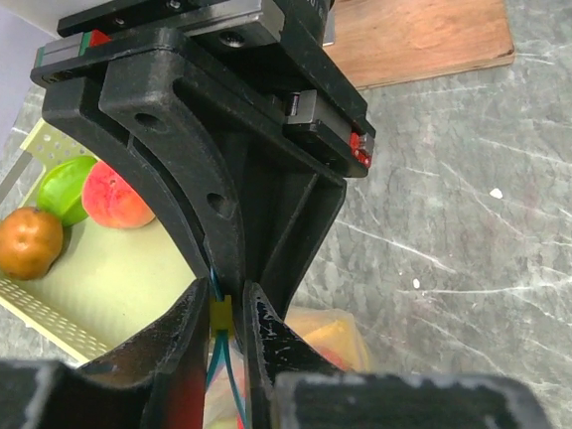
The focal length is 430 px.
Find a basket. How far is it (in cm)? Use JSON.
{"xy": [119, 277], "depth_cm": 46.3}
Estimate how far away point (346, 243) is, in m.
0.397
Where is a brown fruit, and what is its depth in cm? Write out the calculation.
Position in the image: (26, 242)
Endpoints: (5, 273), (47, 212)
Apparent size = √((47 − 5)² + (273 − 212)²) = 74 px
Actual size ≈ 8.1 cm
Distance from the camera = focal length × actual size / apparent size = 430 × 8.1 / 74 = 47.1 cm
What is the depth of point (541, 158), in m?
0.368
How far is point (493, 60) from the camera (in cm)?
40.8
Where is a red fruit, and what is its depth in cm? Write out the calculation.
Position in the image: (116, 208)
Endpoints: (86, 177), (135, 227)
Apparent size = √((135 − 86)² + (227 − 177)²) = 70 px
Actual size ≈ 6.9 cm
Distance from the camera = focal length × actual size / apparent size = 430 × 6.9 / 70 = 42.4 cm
